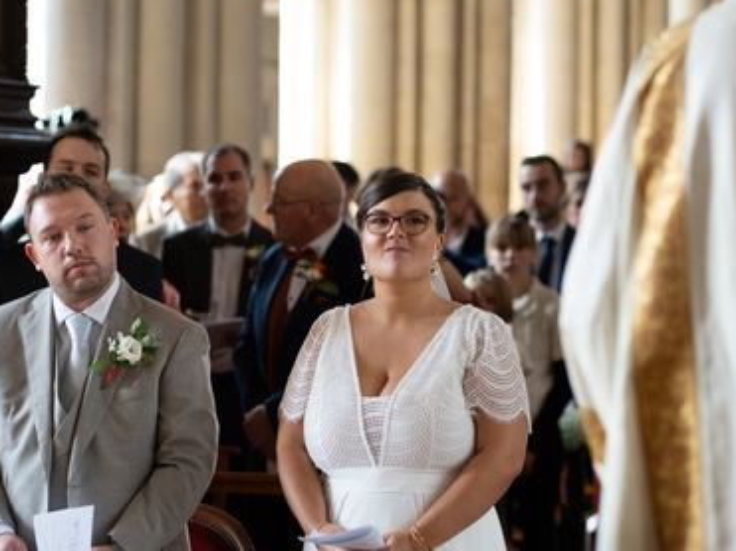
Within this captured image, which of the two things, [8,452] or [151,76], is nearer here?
[8,452]

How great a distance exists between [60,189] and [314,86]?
12.7 metres

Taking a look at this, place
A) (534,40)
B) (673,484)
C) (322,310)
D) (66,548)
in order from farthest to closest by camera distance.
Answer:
1. (534,40)
2. (322,310)
3. (66,548)
4. (673,484)

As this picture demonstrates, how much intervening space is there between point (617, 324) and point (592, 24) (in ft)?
66.0

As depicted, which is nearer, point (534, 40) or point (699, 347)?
point (699, 347)

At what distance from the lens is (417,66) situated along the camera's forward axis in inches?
727

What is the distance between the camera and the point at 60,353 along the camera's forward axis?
576cm

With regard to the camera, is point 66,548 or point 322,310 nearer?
point 66,548

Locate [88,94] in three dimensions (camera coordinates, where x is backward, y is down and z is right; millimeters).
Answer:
(-12896, -965, -1486)

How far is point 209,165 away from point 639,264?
5603mm

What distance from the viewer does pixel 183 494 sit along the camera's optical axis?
5611 millimetres

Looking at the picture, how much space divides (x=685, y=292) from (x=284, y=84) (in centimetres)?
1436

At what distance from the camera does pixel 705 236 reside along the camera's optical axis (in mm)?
4080

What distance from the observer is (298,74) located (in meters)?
18.3

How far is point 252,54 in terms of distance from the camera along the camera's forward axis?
1402 centimetres

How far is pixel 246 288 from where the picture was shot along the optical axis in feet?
30.9

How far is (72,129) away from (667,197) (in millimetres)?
4083

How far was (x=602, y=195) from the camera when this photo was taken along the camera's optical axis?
4.17 metres

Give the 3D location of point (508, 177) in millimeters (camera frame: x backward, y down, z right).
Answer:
(-19341, -779, 1117)

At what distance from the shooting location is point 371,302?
6.21m

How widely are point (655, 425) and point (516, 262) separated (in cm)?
608

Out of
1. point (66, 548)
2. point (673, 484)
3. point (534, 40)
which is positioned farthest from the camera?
point (534, 40)

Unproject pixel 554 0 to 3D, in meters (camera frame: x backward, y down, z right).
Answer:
(-23.78, -2.68, 1.82)
